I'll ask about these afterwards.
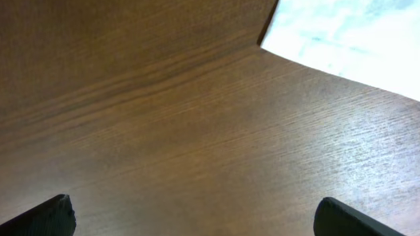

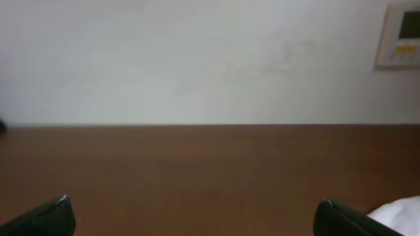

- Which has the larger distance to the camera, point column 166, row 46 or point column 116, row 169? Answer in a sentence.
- Point column 166, row 46 is farther.
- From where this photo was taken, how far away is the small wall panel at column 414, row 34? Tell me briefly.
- Looks like 0.555 m.
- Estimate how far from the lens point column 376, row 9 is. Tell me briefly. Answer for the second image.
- Looks like 0.539 m.
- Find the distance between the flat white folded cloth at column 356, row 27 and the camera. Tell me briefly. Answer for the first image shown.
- About 0.237 m.
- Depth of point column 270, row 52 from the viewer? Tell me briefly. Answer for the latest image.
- Approximately 0.578 m.
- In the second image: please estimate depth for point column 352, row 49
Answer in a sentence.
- The camera is 0.570 m from point column 352, row 49.
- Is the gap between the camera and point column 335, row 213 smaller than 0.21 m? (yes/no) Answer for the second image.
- yes
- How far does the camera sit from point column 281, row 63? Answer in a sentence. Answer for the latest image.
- I'd estimate 0.588 m.
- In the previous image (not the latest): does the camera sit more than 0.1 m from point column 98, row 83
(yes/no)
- yes
